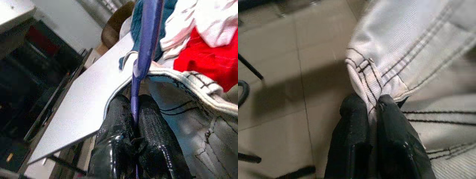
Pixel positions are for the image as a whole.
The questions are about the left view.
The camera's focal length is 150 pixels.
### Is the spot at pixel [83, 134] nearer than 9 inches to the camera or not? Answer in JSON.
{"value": false}

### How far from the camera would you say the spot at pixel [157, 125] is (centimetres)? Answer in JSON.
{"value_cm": 6.3}

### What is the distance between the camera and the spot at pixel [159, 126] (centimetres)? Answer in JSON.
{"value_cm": 6.3}

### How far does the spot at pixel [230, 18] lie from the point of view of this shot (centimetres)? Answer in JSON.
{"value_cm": 25.0}

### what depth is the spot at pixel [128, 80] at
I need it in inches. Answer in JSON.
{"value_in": 3.5}

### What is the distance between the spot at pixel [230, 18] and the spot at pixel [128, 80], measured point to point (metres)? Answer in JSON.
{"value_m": 0.266}

